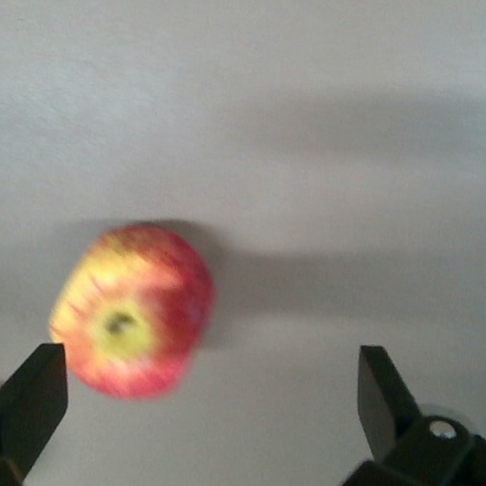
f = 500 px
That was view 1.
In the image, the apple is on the left.
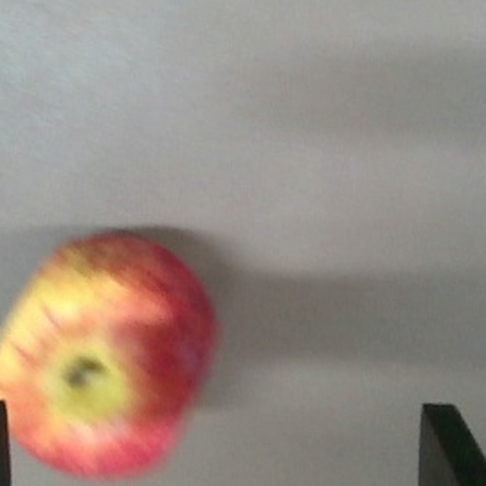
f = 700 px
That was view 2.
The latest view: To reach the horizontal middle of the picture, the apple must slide right.
